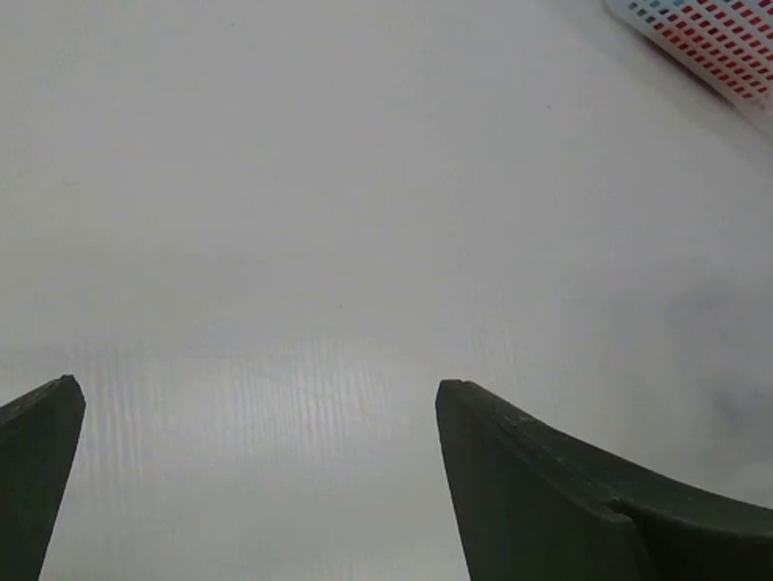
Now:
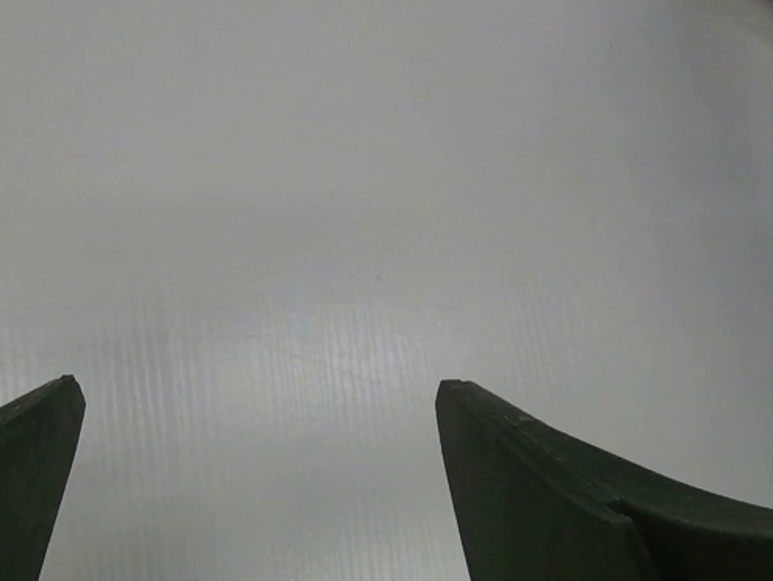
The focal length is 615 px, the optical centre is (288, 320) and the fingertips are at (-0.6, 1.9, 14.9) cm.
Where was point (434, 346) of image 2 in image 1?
[390, 370]
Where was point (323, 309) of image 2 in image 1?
[290, 332]
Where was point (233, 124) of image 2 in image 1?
[213, 161]
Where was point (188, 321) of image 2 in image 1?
[165, 340]
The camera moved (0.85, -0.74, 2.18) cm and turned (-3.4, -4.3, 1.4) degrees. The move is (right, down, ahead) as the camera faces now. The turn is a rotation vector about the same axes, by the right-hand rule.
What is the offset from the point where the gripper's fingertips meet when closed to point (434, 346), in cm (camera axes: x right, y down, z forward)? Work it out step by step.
Same point in image 1: (390, 370)
Lens distortion: small
Corrected for the turn = (390, 370) rotated by (3.4, 4.3, -1.4) degrees = (439, 331)
Parallax in y = 331 − 346 = -15 px
Pixels from centre = 331 − 320 = 11 px
Depth = (focal length × move down − pixels from centre × move ahead) ÷ parallax = (615 × (-0.74) − 11 × 2.18) ÷ (-15) = (-455.1 − 23.98) ÷ (-15) = -479.08 ÷ (-15) = 31.9 cm
Right of the camera = (x − centre x) × depth ÷ focal length = (434 − 288) × 31.9 ÷ 615 = 7.6 cm
Down from the camera = (y − centre y) × depth ÷ focal length = (346 − 320) × 31.9 ÷ 615 = 1.3 cm
From the fingertips = (right, down, depth) − fingertips = (7.6, 1.3, 31.9) − (-0.6, 1.9, 14.9) = (8.2, -0.6, 17.0) cm
Between the fingers? no
